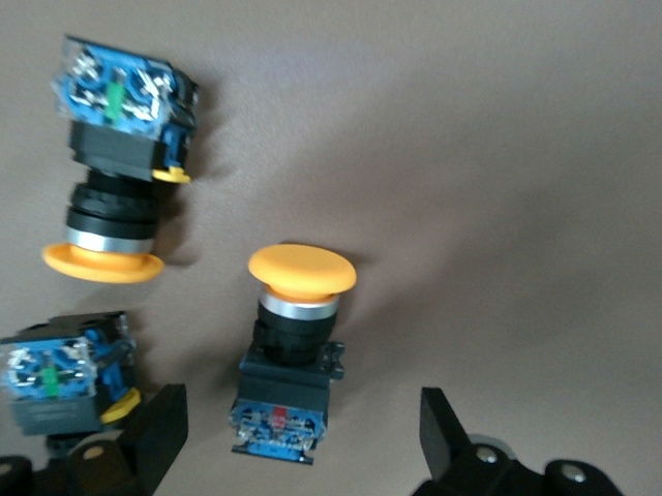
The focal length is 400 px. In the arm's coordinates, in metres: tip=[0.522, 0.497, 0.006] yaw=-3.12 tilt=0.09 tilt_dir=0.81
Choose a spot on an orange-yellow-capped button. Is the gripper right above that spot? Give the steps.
Orange-yellow-capped button: pixel (292, 346)
Going straight down, the gripper lands at: (307, 395)
Offset right in the image ≈ -0.002 m
Offset up in the image ≈ 0.028 m
Image right, in the arm's axes = (cos(yaw), sin(yaw)) = (cos(-3.12), sin(-3.12)) = (-1.000, -0.022)
Image up, in the arm's axes = (-sin(yaw), cos(yaw)) = (0.022, -1.000)
Move = offset right × image right + offset up × image up = -0.002 × (-1.000, -0.022) + 0.028 × (0.022, -1.000) = (0.003, -0.028) m
New position = tip + move = (0.522, 0.497) + (0.003, -0.028) = (0.525, 0.469) m
Length of the move = √(0.003² + (-0.028)²) = 0.028 m
Lined up (within 0.02 m)? 0.028 ≥ 0.02, so no
